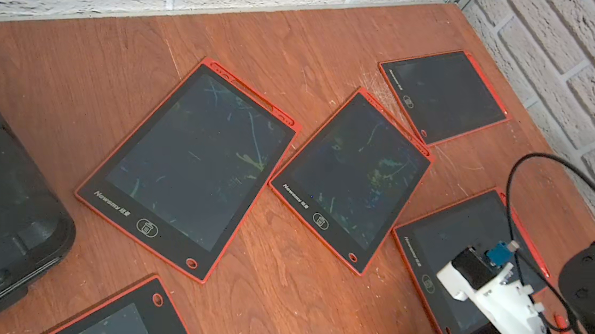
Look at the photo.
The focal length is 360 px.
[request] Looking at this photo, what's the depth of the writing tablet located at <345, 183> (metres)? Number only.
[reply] 0.440
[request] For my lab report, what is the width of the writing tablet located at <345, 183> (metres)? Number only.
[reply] 0.141
